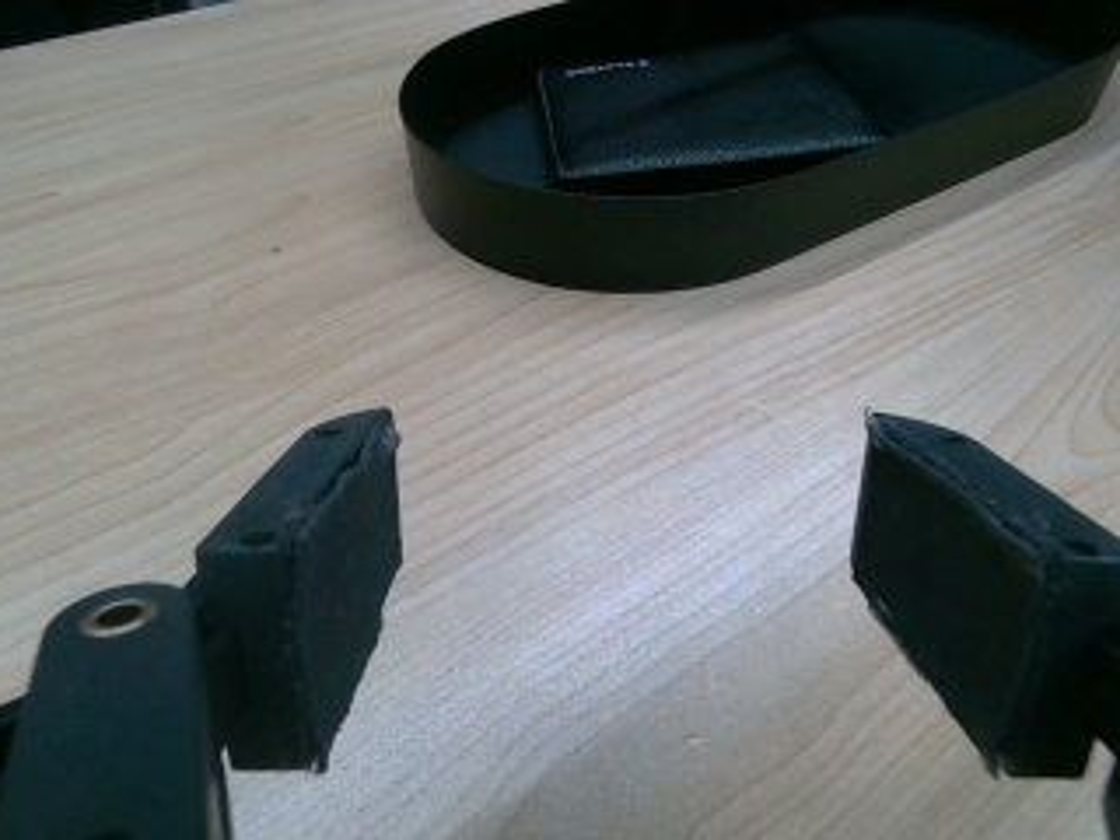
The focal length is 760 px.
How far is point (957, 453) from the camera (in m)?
0.09
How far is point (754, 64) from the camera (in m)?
0.28
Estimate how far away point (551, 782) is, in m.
0.13
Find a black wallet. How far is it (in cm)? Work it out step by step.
Position in the image: (729, 106)
Endpoints: (552, 132), (847, 93)
Size in pixels = sqrt((847 - 552)^2 + (132 - 93)^2) = 298 px
Physical size: about 10.3 cm
Depth = focal length * physical size / size in pixels = 760 * 10.3 / 298 = 26.3 cm
